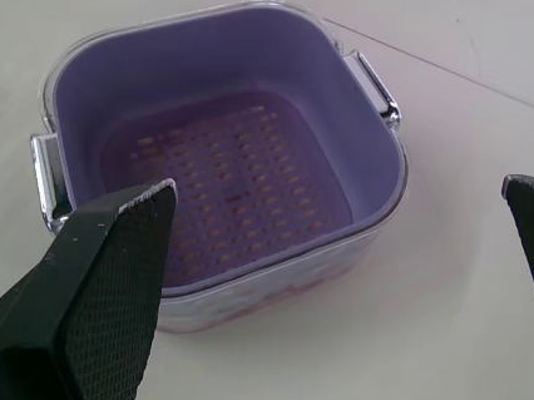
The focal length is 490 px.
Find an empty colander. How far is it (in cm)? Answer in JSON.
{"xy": [235, 90], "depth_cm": 30.2}
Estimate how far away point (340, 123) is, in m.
0.270
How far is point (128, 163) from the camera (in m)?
0.280
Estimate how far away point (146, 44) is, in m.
0.256
